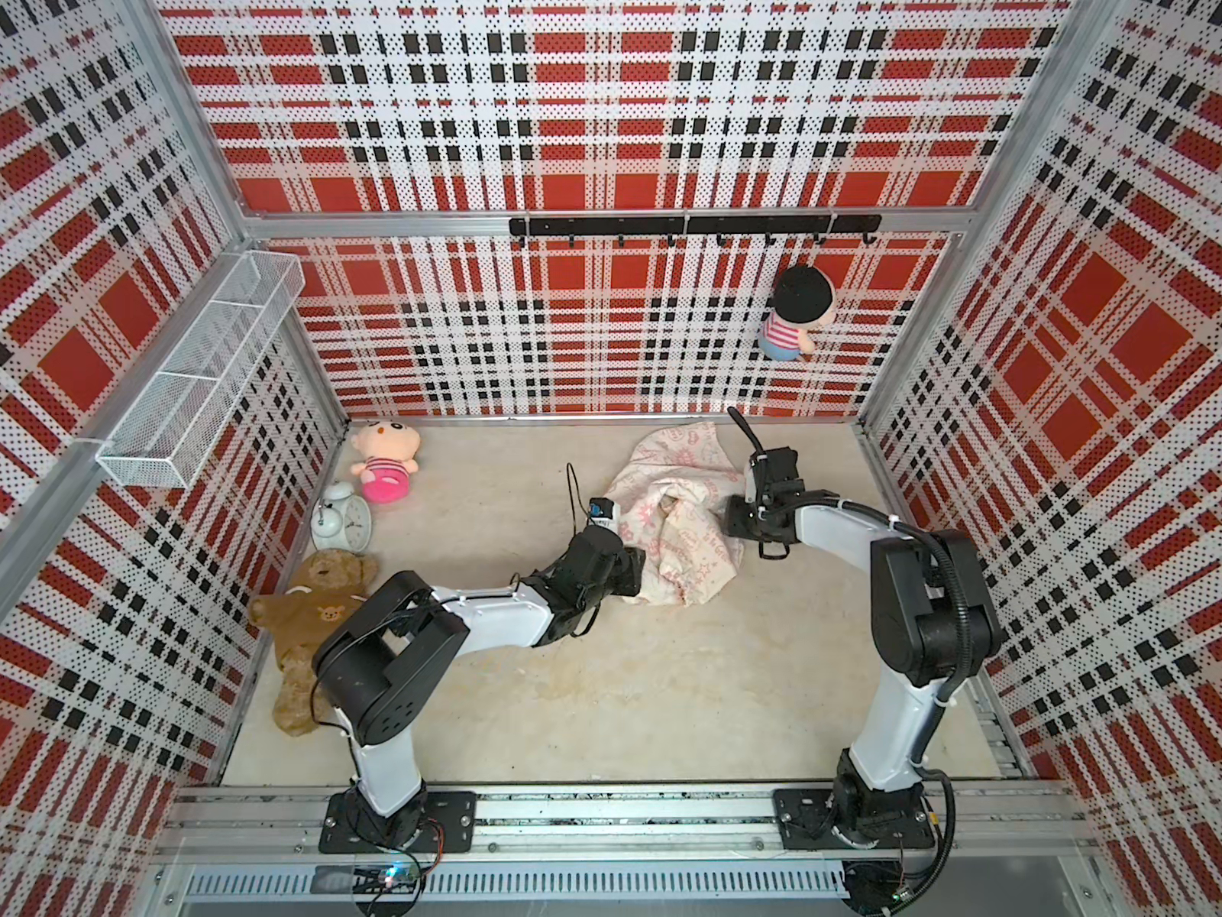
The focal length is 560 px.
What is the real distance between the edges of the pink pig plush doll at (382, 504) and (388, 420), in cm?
16.7
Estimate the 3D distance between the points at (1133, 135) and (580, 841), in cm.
112.2
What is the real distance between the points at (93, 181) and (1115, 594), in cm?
134.3
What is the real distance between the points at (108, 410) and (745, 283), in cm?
97.6
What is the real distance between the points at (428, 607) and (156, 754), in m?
0.53
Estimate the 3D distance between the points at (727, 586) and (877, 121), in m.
0.74
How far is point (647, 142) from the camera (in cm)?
83.5
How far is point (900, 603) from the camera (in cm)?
52.4
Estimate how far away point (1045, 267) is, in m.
0.81
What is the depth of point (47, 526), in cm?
56.0
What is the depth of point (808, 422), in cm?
126.3
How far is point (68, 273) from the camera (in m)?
0.62
